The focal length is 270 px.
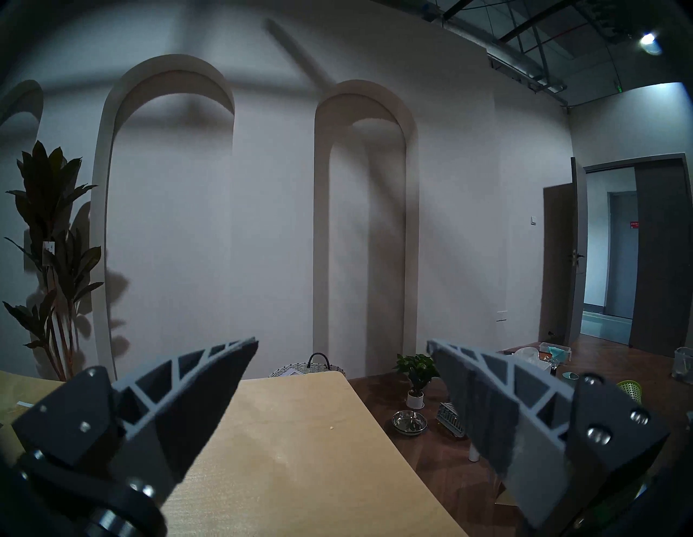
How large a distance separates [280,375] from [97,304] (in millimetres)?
1170

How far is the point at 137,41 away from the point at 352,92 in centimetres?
152.0

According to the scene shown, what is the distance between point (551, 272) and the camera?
9.525 feet

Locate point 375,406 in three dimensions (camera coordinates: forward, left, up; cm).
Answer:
(167.2, -21.3, -90.9)

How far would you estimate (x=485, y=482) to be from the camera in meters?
0.99

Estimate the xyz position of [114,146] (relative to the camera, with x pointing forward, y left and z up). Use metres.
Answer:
(1.411, 1.452, 0.773)

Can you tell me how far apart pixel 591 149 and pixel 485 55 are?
6.946 feet

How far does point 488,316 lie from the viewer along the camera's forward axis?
7.352 feet

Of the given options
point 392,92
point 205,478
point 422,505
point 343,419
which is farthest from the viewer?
point 392,92

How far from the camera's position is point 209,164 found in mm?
1627

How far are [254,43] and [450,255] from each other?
6.760ft

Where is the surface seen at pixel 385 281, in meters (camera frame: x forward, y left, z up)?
(2.100, -0.347, -0.107)

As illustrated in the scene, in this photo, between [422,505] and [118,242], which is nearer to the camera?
[422,505]

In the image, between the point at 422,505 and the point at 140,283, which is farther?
the point at 140,283

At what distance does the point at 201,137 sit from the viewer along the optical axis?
1.60 metres

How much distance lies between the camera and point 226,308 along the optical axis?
1708 mm

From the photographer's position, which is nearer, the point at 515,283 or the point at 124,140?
the point at 124,140

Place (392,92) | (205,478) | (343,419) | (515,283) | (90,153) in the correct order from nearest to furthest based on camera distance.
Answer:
(205,478) → (343,419) → (90,153) → (392,92) → (515,283)

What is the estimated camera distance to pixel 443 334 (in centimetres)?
208.4

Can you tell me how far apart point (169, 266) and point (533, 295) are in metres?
3.50

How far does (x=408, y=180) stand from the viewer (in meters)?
2.08

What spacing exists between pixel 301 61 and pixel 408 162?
1.07 meters

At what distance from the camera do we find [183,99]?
1.54m
